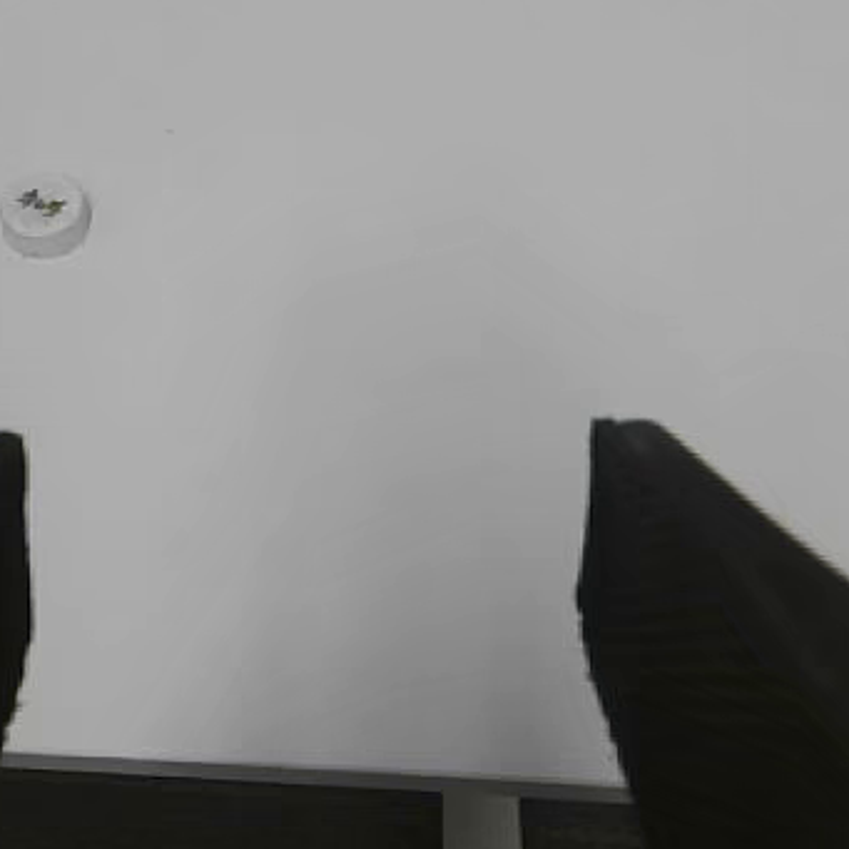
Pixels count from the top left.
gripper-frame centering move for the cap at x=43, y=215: Left 89 millimeters, down 86 millimeters.
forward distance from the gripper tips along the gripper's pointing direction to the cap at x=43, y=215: 294 millimeters.
